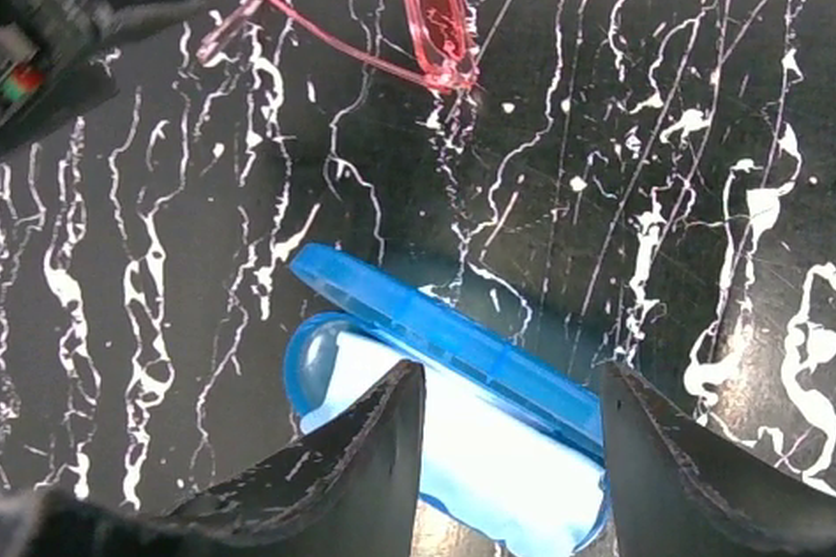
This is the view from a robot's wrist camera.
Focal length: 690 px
Q: The light blue cloth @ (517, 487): still ahead of the fingertips after they advance 2 cm in the direction they face? (yes/no)
A: yes
